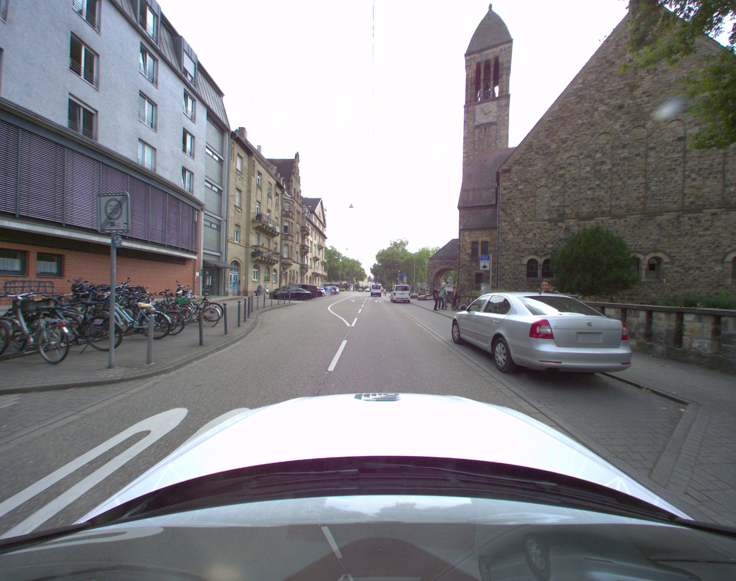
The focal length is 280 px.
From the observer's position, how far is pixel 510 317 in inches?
189

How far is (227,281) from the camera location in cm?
2623

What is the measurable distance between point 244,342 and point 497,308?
21.2 ft

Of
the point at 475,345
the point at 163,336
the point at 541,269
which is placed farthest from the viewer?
the point at 541,269

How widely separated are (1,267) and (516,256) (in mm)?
27041

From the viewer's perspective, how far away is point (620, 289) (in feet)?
54.1

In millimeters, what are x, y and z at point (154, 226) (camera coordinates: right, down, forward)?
(-12705, -3563, 16011)

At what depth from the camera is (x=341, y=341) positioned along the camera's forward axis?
7731 mm

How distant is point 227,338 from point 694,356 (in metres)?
10.4

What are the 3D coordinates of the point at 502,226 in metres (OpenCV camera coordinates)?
(9.97, -4.77, 21.30)

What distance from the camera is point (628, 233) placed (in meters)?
18.2

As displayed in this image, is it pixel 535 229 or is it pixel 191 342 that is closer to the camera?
pixel 191 342

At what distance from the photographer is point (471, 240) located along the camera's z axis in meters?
24.5

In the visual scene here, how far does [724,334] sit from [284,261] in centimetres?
4227

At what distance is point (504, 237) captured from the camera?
2121cm

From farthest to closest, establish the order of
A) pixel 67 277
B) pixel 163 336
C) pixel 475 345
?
pixel 67 277 → pixel 163 336 → pixel 475 345

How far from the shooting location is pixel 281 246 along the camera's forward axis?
136 feet

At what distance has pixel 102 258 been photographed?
14.1 metres

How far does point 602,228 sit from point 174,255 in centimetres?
2830

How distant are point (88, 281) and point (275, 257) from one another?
2661 centimetres

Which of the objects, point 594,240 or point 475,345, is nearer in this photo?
point 475,345

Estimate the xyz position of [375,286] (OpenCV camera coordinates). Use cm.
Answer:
(37, -49, 5205)

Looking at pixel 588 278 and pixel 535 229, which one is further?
pixel 535 229
